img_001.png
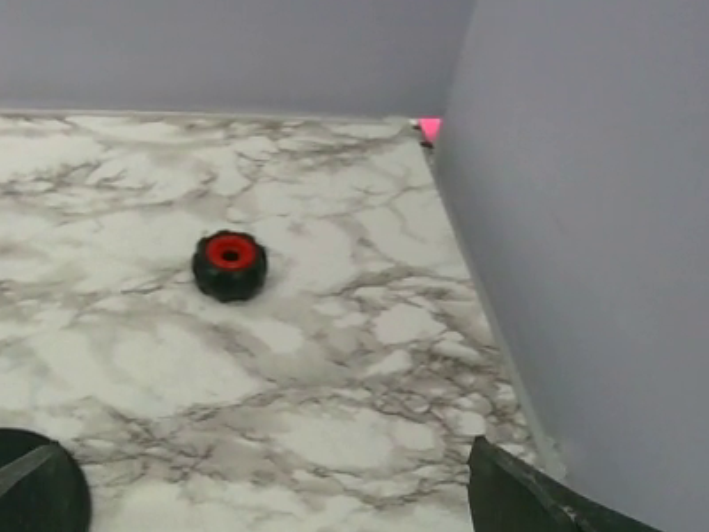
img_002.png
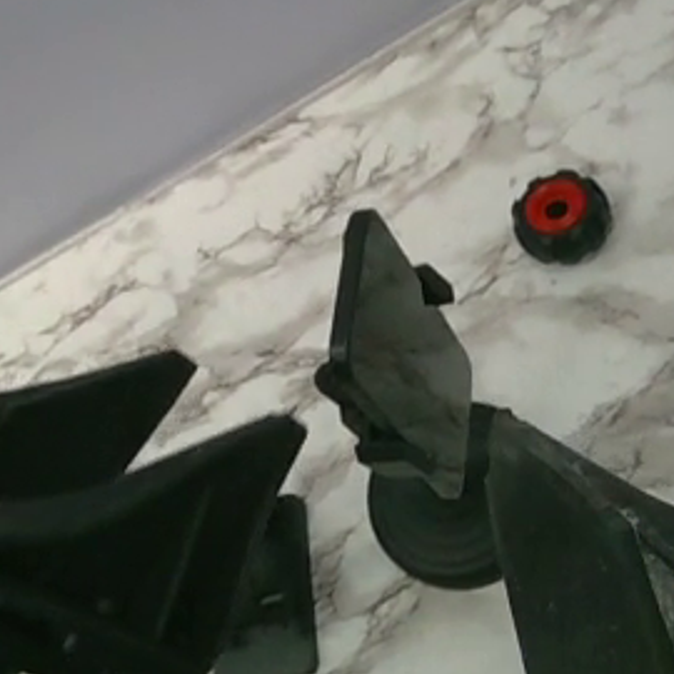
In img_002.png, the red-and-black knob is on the right.
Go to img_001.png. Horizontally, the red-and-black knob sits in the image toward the left.
